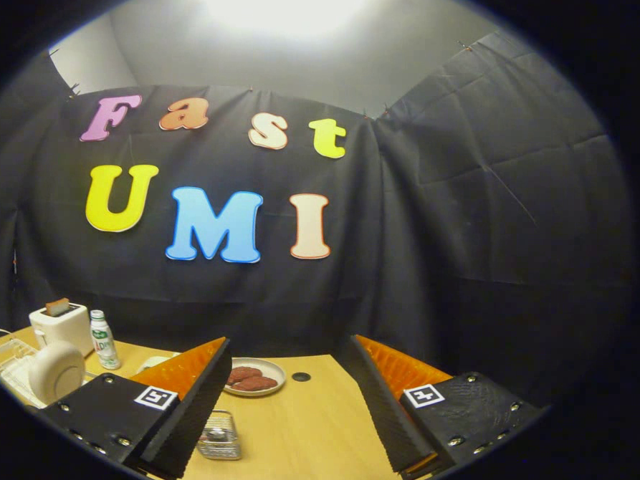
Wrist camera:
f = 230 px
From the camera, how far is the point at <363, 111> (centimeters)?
120.8 centimeters
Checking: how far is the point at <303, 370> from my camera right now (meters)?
0.552 meters
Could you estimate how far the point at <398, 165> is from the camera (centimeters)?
101.7 centimeters
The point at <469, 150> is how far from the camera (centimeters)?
64.7 centimeters
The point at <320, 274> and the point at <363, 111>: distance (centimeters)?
112.5 centimeters
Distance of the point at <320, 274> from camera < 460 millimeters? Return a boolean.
false
